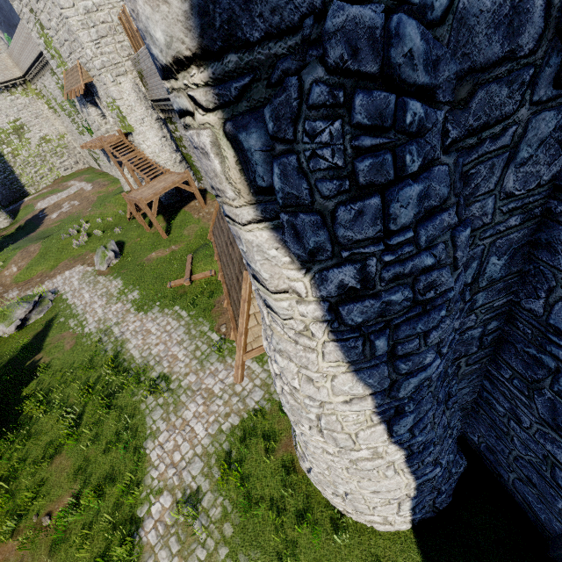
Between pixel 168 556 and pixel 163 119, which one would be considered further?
pixel 163 119

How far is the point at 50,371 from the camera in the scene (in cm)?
1358

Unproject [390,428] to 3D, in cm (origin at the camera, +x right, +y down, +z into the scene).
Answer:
(159, 214, 408)

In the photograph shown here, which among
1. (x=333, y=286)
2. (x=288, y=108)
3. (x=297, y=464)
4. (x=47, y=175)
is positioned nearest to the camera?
(x=288, y=108)

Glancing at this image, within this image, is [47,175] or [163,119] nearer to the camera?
[163,119]

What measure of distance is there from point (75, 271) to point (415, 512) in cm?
2481

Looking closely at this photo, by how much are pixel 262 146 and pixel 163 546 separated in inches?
398

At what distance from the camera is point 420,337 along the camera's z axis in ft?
10.6

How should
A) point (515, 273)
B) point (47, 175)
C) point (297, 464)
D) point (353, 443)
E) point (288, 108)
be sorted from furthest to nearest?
1. point (47, 175)
2. point (297, 464)
3. point (353, 443)
4. point (515, 273)
5. point (288, 108)

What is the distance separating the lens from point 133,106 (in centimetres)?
2077

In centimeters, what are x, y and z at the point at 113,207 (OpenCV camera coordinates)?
(-1668, -731, 2802)

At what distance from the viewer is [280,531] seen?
6.99m

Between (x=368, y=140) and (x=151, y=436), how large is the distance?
1139 centimetres

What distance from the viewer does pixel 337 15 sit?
158 centimetres

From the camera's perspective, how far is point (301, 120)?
180 centimetres

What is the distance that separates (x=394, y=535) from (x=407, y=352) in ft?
19.7

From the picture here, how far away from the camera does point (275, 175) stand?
1.95 meters

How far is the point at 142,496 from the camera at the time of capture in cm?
847

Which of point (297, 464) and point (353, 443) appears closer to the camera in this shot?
point (353, 443)

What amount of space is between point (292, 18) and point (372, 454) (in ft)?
17.2

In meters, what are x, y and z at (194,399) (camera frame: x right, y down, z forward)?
(-3.22, 4.39, 10.45)

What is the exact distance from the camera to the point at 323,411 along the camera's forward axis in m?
3.80

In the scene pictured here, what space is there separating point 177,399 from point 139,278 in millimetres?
10034
